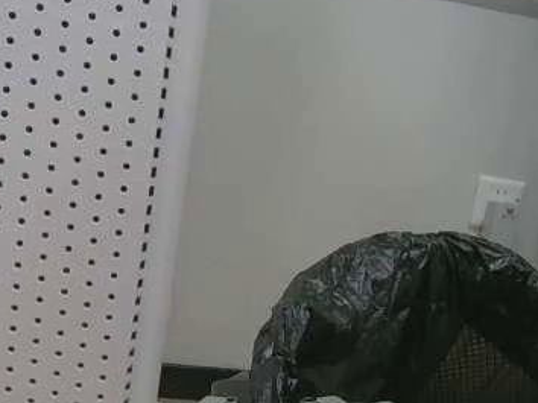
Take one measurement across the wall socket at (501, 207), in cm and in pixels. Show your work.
Real size ≈ 7.0 cm
Edge pixels: (475, 201), (519, 211)
Apparent size = √((519 − 475)² + (211 − 201)²) = 45 px
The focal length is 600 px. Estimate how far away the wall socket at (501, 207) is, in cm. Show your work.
Depth = focal length × real size ÷ apparent size = 600 × 7.0 ÷ 45 = 93.3 cm
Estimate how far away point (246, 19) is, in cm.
87.8
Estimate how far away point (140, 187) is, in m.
0.43
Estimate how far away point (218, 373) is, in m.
0.98
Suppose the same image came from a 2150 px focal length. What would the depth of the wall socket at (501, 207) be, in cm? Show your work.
Depth = focal length × real size ÷ apparent size = 2150 × 7.0 ÷ 45 = 334.4 cm
